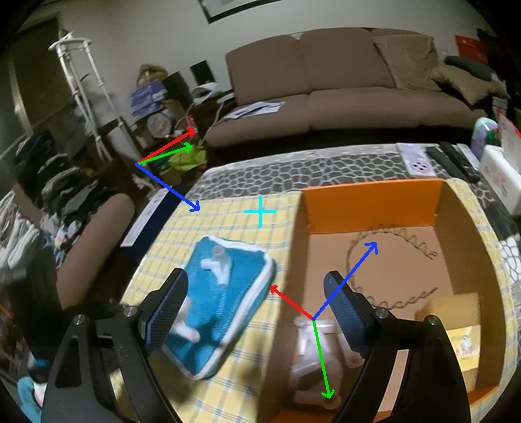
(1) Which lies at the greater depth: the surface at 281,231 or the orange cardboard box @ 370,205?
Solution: The surface at 281,231 is deeper.
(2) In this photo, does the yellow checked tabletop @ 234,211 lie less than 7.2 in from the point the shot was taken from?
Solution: no
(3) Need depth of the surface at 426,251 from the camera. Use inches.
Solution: About 8.8 in from the camera.
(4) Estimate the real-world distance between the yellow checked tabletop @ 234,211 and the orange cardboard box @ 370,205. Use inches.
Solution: 11.1 in or so.
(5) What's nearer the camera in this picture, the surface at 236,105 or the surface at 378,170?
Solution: The surface at 378,170, I think.
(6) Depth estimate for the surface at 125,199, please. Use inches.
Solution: That's 32.0 in.
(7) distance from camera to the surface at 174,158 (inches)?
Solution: Depth: 50.4 in.
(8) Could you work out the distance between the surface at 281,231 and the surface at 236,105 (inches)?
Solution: It's about 55.7 in.
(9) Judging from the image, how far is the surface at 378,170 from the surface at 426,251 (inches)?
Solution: They're about 9.3 in apart.
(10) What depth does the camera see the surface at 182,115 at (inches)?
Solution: Roughly 59.8 in from the viewpoint.
